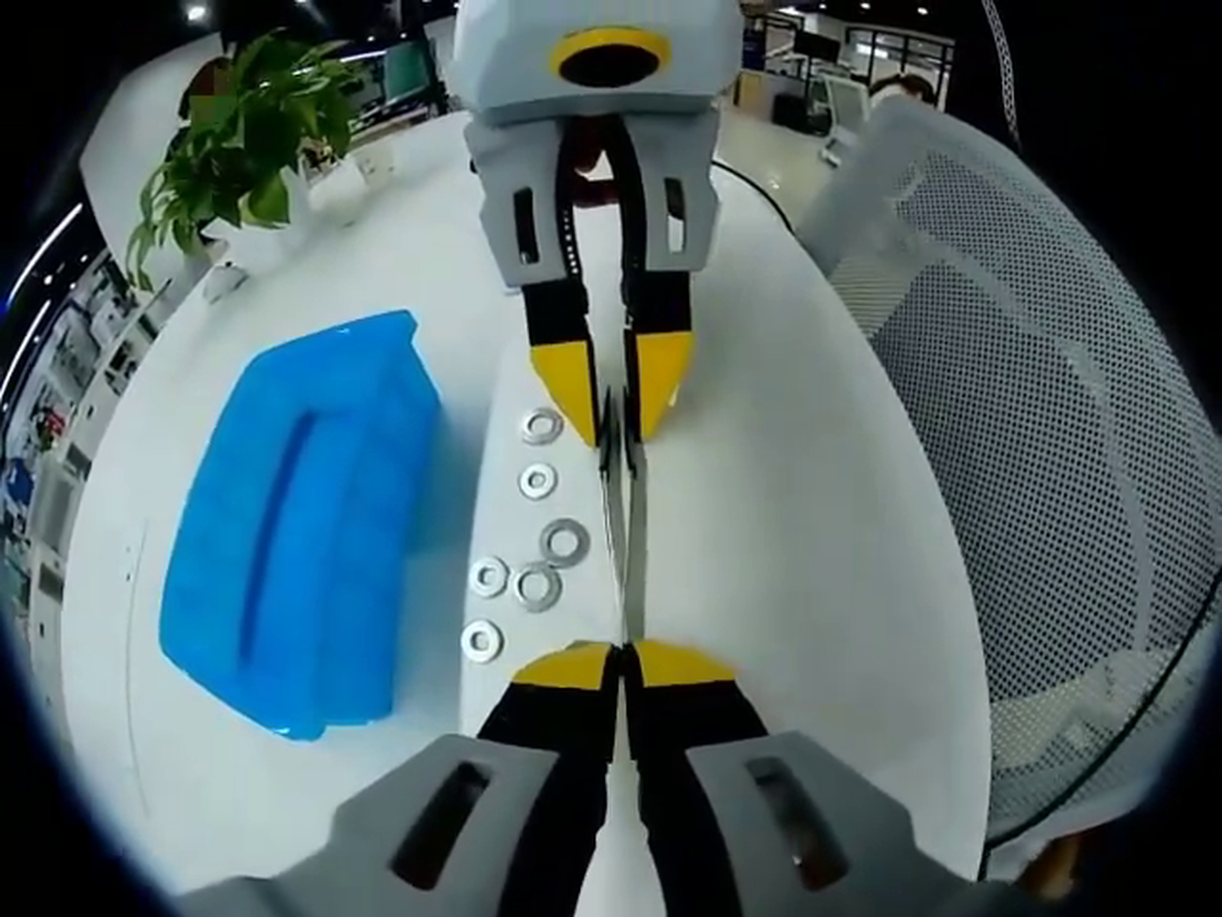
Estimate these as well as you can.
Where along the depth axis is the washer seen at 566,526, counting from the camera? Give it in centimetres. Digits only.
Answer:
15.1
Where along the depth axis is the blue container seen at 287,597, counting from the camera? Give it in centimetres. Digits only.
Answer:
13.3
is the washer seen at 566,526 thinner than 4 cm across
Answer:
Yes
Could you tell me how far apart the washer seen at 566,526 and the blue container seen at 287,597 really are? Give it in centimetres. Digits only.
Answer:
14.1
